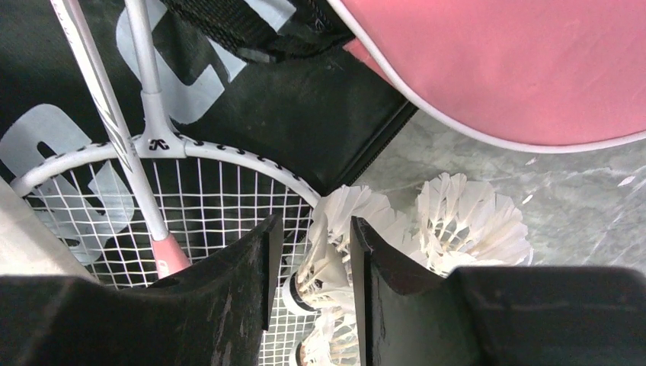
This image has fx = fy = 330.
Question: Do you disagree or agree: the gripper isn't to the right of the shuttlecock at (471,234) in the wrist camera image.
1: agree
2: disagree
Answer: 1

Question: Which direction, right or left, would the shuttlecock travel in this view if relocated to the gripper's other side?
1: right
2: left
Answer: 2

